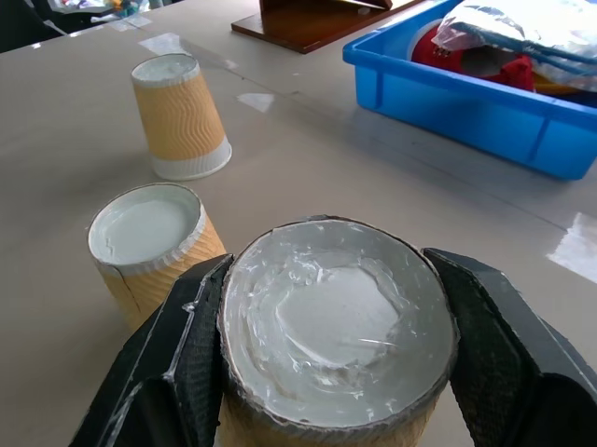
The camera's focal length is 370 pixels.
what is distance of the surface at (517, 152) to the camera That's 29.3 cm.
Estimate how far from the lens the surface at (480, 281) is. Estimated at 7.6 cm.
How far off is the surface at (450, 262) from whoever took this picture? Approximately 9.0 cm.
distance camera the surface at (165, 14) Somewhere near 65.6 cm.
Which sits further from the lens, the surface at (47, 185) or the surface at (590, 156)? It's the surface at (47, 185).
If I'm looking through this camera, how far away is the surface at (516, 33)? 28.7 cm from the camera.
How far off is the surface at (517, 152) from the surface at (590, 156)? Approximately 4.8 cm.
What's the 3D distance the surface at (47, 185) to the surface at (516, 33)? Around 41.8 cm, point to point.
